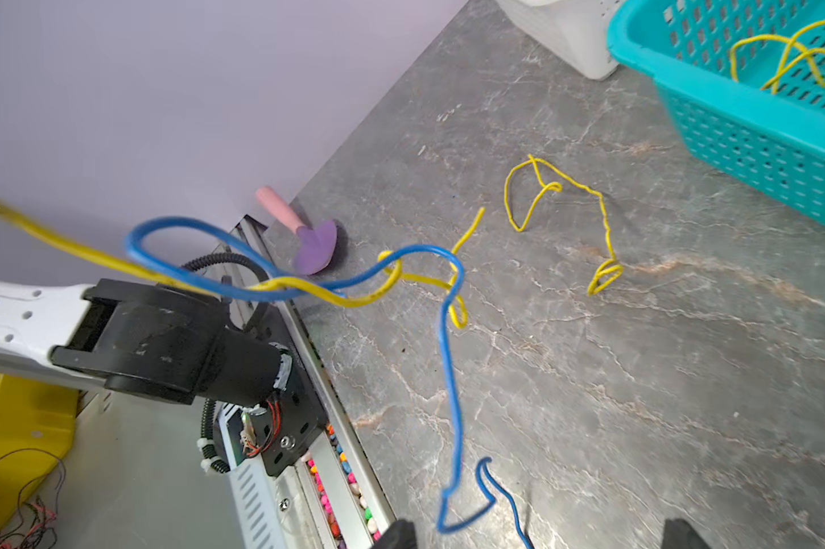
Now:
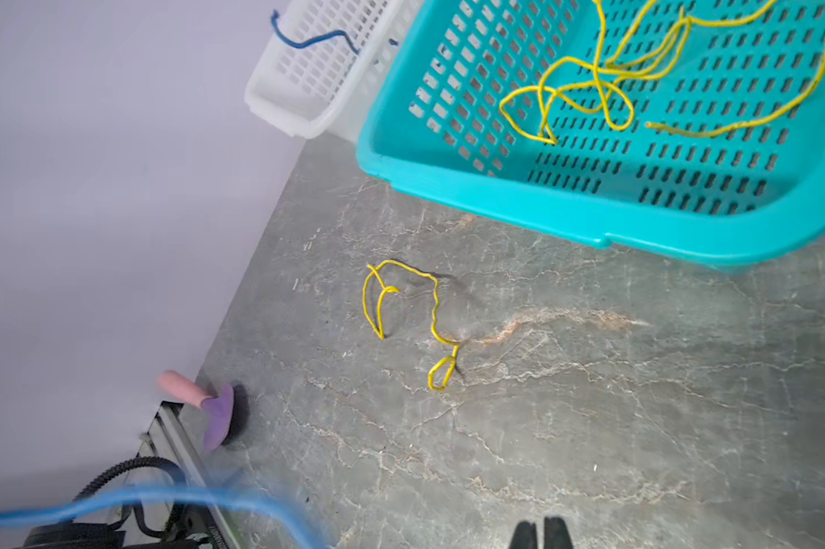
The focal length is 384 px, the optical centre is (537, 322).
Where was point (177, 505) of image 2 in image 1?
[258, 312]
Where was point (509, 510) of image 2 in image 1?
[630, 423]
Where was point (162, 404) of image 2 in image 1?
[245, 217]
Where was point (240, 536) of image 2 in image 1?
[320, 361]
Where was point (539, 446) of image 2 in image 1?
[677, 379]
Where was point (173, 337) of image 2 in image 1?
[279, 157]
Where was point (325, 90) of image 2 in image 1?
out of view
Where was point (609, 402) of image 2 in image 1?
[766, 362]
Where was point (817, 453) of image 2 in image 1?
out of view
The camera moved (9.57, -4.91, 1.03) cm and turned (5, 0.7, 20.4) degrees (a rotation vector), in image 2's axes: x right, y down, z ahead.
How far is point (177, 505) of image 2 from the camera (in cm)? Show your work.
Match in image 1: (258, 312)
Lens distortion: small, but non-square pixels can throw off triangulation
Depth ≈ 42.9 cm
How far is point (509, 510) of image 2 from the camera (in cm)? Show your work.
Match in image 1: (630, 423)
Lens distortion: small, but non-square pixels can throw off triangulation
Depth ≈ 23.3 cm
